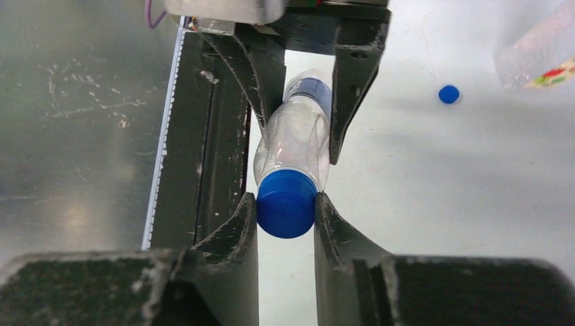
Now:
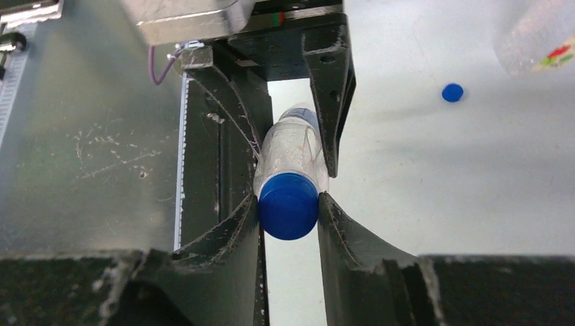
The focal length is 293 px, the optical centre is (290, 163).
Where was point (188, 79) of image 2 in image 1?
[184, 30]
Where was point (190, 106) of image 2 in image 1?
[184, 59]
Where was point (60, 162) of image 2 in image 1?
[27, 95]
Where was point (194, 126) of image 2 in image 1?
[186, 82]
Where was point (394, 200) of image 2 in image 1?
[377, 189]
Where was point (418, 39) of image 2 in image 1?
[425, 34]
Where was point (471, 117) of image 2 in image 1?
[461, 121]
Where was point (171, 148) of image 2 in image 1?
[158, 101]
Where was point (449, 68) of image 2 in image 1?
[450, 69]
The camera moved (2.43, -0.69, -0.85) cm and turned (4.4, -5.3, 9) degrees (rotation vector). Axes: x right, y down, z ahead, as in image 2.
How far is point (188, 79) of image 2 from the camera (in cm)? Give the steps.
Match in image 1: (184, 30)
Lens distortion: small
Corrected for the turn = (184, 30) rotated by (-4.4, 5.3, -9) degrees = (200, 75)
Parallax in x = 200 - 188 = 12 px
Pixels from centre = 200 - 290 = -90 px
Depth = (focal length · move right - pixels from centre · move ahead) / parallax = (293 · 2.43 - (-90) · (-0.85)) / 12 = (711.99 - 76.5) / 12 = 635.49 / 12 = 53.0 cm
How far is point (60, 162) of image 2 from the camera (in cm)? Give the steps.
Match in image 1: (27, 95)
Lens distortion: small
Corrected for the turn = (27, 95) rotated by (-4.4, 5.3, -9) degrees = (69, 159)
Parallax in x = 69 - 60 = 9 px, too small to triangulate
Depth ≈ 49.8 cm
